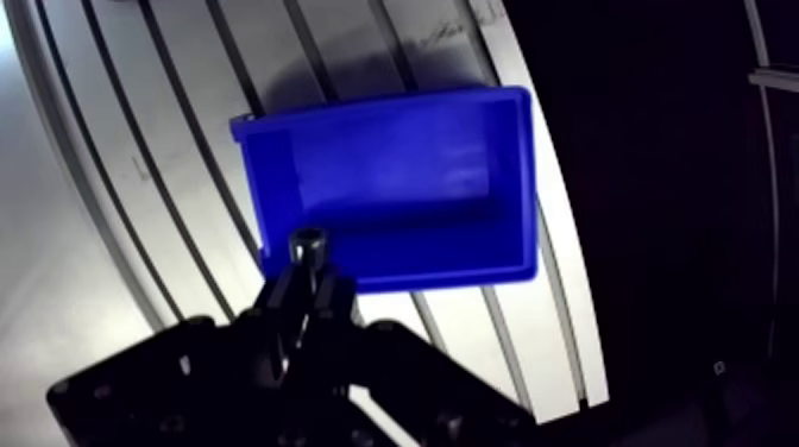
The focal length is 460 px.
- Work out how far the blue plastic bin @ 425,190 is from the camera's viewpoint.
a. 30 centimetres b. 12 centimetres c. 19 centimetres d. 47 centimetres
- a
